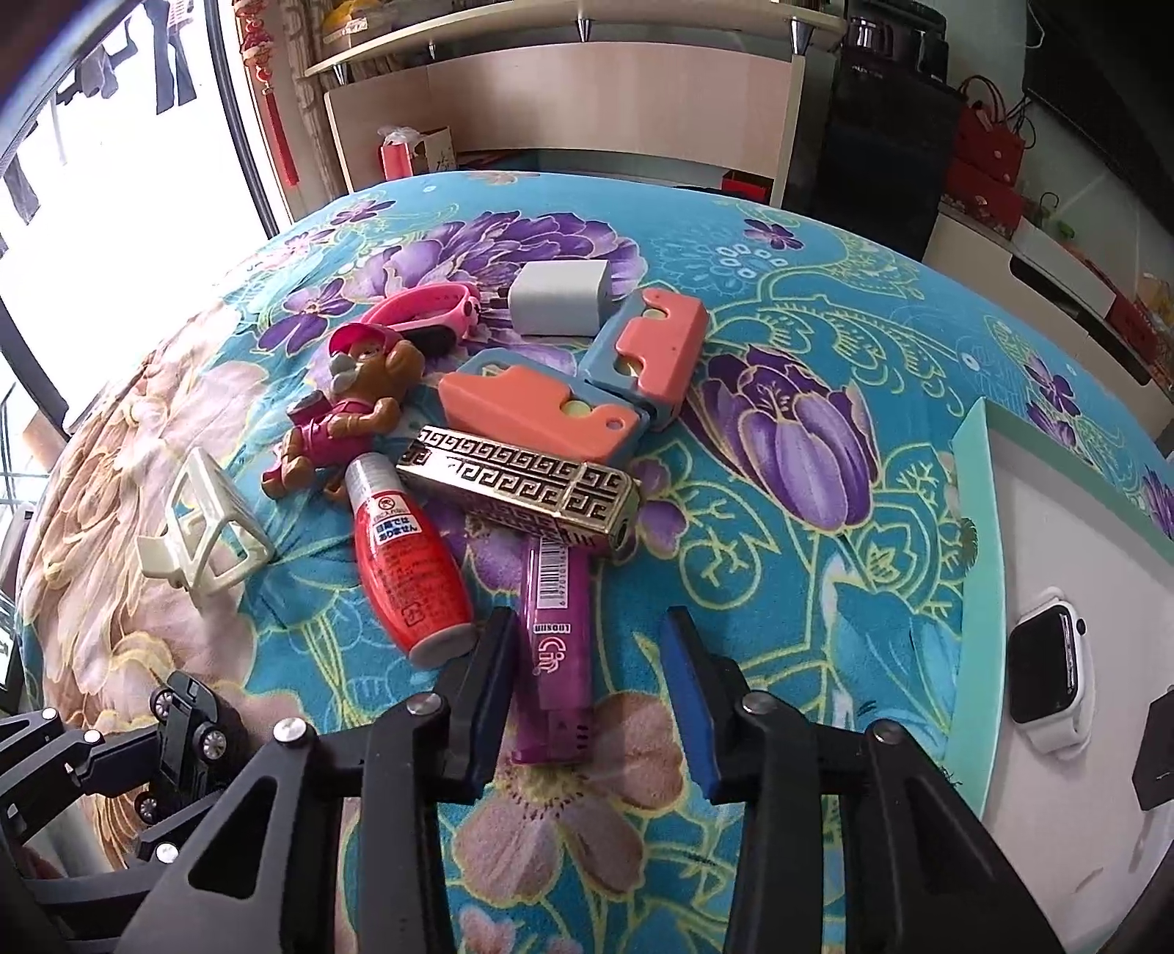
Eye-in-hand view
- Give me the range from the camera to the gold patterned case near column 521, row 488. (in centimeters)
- Somewhere near 12.5 cm.
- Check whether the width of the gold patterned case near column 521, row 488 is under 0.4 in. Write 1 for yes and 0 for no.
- 0
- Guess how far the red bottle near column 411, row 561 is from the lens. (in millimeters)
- 118 mm.
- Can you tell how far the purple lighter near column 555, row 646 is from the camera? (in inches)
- Approximately 4.5 in.
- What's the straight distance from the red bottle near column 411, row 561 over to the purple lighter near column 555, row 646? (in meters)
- approx 0.046 m
